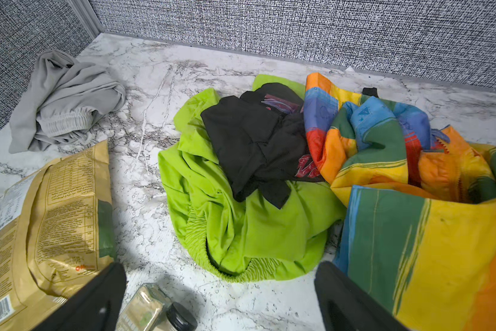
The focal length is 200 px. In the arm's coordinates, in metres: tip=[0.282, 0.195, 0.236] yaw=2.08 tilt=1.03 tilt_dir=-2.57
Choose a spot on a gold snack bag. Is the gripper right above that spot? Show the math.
Gold snack bag: at (44, 219)
Going straight down, the gripper lands at: (238, 286)
Error right in the picture ≈ -0.277 m
Error up in the picture ≈ 0.082 m
Picture right, in the arm's axes = (cos(yaw), sin(yaw)) = (cos(2.08), sin(2.08)) = (-0.487, 0.873)
Picture up, in the arm's axes = (-sin(yaw), cos(yaw)) = (-0.873, -0.487)
Move = error right × picture right + error up × picture up = -0.277 × (-0.487, 0.873) + 0.082 × (-0.873, -0.487) = (0.063, -0.282) m
New position = tip + move = (0.282, 0.195) + (0.063, -0.282) = (0.345, -0.087) m
Distance to move = √(0.063² + (-0.282)²) = 0.289 m
Lined up (within 0.02 m)? 0.289 ≥ 0.02, so no
